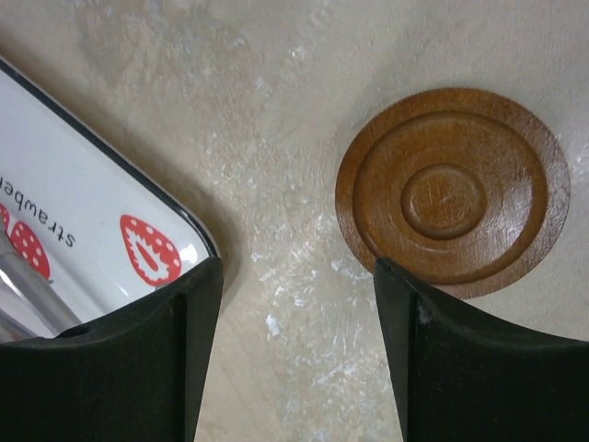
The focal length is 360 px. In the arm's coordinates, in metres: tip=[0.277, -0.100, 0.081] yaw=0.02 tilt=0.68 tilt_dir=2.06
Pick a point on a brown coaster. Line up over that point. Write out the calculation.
Brown coaster: pixel (453, 189)
Where the gripper would land: (335, 223)
Offset right in the image ~ 0.059 m
Offset up in the image ~ 0.024 m
Image right, in the arm's axes = (cos(yaw), sin(yaw)) = (cos(0.02), sin(0.02)) = (1.000, 0.020)
Image up, in the arm's axes = (-sin(yaw), cos(yaw)) = (-0.020, 1.000)
Move = offset right * image right + offset up * image up = 0.059 * (1.000, 0.020) + 0.024 * (-0.020, 1.000) = (0.059, 0.025) m
Target = tip + move = (0.277, -0.100) + (0.059, 0.025) = (0.336, -0.075) m
Length of the move = sqrt(0.059**2 + 0.025**2) = 0.064 m
Lined up to begin with (within 0.02 m)? 0.064 >= 0.02, so no
